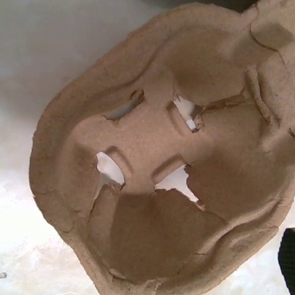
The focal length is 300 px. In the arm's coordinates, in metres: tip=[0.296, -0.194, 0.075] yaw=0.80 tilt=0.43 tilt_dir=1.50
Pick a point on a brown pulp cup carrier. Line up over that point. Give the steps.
Brown pulp cup carrier: pixel (180, 175)
Spot straight below the gripper: (98, 190)
Gap right in the image ≈ 0.049 m
Gap up in the image ≈ -0.003 m
Image right, in the arm's axes = (cos(yaw), sin(yaw)) = (cos(0.80), sin(0.80)) = (0.697, 0.717)
Image up, in the arm's axes = (-sin(yaw), cos(yaw)) = (-0.717, 0.697)
Move = gap right · image right + gap up · image up = 0.049 · (0.697, 0.717) + (-0.003) · (-0.717, 0.697) = (0.036, 0.033) m
New position = tip + move = (0.296, -0.194) + (0.036, 0.033) = (0.332, -0.161) m
Distance to move = √(0.036² + 0.033²) = 0.049 m
Lined up before the move (within 0.02 m)? 0.049 ≥ 0.02, so no
